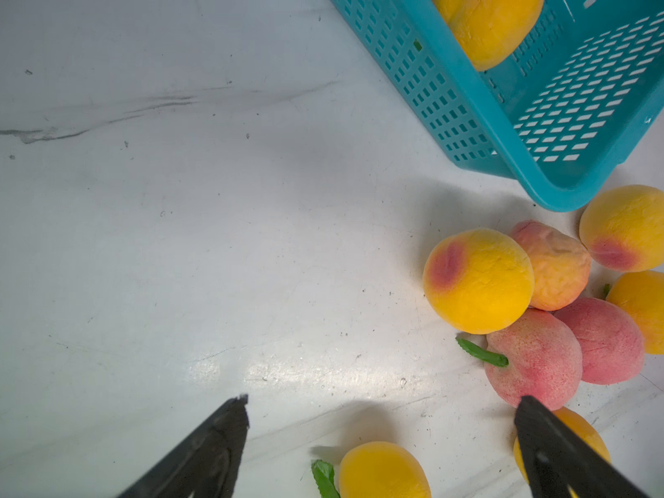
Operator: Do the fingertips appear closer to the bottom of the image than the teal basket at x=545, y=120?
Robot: Yes.
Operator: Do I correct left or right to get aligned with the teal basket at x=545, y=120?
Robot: My answer: right.
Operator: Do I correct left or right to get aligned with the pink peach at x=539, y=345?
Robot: My answer: right.
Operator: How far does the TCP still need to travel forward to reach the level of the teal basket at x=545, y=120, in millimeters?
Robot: Approximately 189 mm.
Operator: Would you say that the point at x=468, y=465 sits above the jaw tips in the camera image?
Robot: No.
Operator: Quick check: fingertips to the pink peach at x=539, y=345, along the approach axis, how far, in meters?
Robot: Roughly 0.10 m.
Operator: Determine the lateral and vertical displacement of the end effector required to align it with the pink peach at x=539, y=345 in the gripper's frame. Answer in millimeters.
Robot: The gripper should go 128 mm to the right and 72 mm down.
